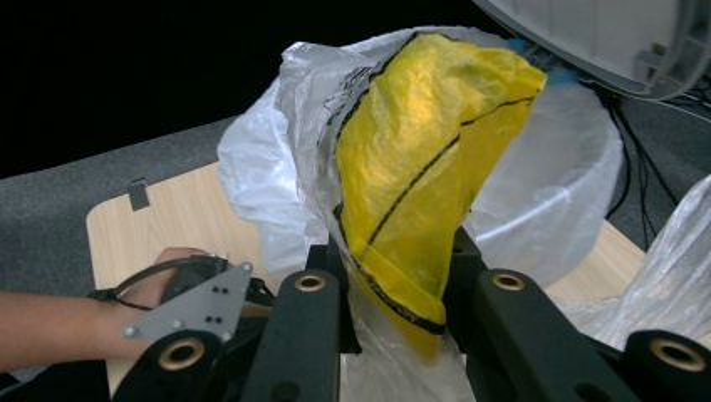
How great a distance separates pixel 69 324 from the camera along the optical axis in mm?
323

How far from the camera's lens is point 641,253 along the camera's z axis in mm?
453

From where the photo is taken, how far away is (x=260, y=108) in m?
0.236

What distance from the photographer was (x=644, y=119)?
1.603m

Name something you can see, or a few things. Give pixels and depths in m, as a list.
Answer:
- open bin (555, 186): 0.200 m
- wrapper (428, 141): 0.071 m

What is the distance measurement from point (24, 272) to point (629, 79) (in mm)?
1458

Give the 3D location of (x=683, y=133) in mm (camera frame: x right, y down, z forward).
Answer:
(1408, -290, 1552)

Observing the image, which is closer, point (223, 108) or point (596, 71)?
point (596, 71)

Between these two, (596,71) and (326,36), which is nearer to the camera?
(596,71)

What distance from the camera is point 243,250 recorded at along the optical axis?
44.0 centimetres

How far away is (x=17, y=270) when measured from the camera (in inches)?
42.36

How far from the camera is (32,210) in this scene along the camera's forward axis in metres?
1.210

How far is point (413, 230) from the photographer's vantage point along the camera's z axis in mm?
76

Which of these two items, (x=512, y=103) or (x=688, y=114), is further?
(x=688, y=114)

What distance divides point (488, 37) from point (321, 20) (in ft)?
3.896

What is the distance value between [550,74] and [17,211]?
1586mm

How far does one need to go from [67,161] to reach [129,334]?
1486 millimetres

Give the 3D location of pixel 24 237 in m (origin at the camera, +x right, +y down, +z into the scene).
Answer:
(-1.048, 0.115, 1.147)
